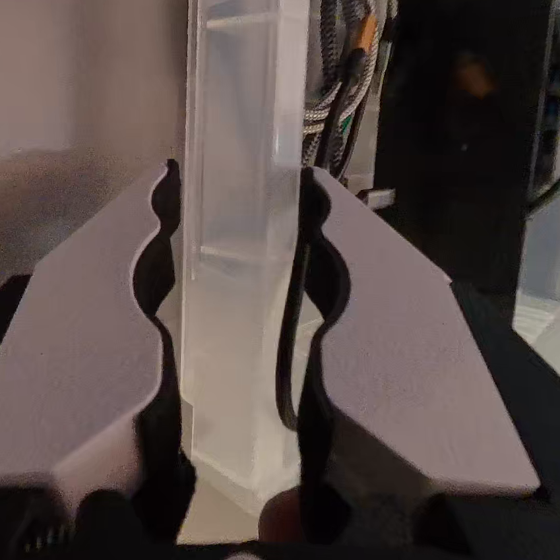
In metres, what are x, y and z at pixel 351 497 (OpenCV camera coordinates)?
(0.010, 0.030, 0.079)

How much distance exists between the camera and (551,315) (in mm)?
340

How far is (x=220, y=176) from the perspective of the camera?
0.444ft

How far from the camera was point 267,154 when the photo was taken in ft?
0.41

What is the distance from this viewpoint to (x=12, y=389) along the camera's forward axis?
0.07 meters

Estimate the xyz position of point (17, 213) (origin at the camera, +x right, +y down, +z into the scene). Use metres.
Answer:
(-0.069, -0.018, 0.132)

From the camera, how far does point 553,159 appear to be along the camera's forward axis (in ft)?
1.10

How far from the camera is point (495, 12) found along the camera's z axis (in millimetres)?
216

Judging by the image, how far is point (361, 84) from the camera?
7.97 inches

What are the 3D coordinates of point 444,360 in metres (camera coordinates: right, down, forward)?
(0.024, 0.011, 0.082)

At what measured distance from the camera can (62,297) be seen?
87 millimetres

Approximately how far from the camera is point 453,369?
3.20 inches
